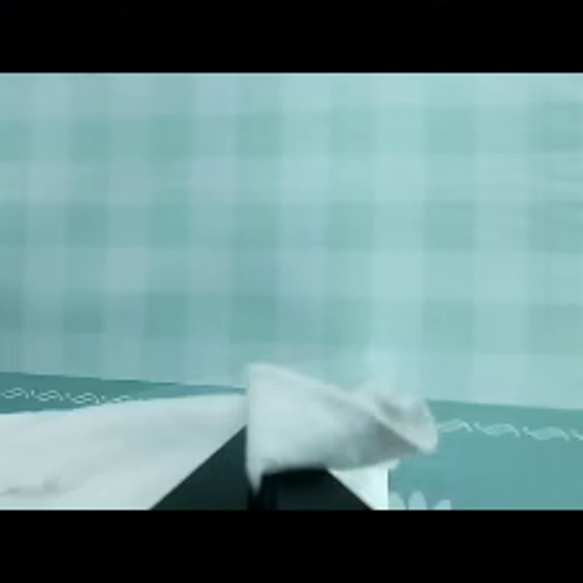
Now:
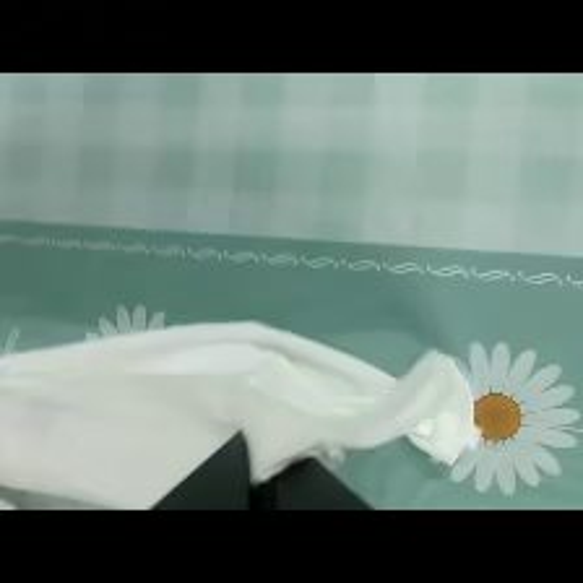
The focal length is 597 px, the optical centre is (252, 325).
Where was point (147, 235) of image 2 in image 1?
[67, 380]
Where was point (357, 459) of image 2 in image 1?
out of view
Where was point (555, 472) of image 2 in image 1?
out of view
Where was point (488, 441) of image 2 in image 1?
out of view
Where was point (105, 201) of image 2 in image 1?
[24, 346]
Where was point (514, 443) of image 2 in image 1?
out of view
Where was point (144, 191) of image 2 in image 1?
[64, 335]
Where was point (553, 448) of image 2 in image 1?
out of view
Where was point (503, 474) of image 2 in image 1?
out of view
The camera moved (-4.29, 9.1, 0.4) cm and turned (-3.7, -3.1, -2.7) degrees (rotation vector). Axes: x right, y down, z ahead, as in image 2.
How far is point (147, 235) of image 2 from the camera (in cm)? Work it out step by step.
In image 1: (67, 380)
Lens distortion: small
With the camera's turn undone = (67, 380) rotated by (3.7, 3.1, 2.7) degrees = (101, 333)
Parallax in y = 333 − 235 = 98 px
Pixels from centre = 333 − 325 = 8 px
Depth = (focal length × move down − pixels from centre × move ahead) ÷ parallax = (597 × 9.1 − 8 × 0.4) ÷ 98 = (5432.7 − 3.2) ÷ 98 = 5429.5 ÷ 98 = 55.4 cm
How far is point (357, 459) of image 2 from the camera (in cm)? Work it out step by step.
In image 1: out of view, so can't triangulate
Estimated depth ≈ 49.6 cm
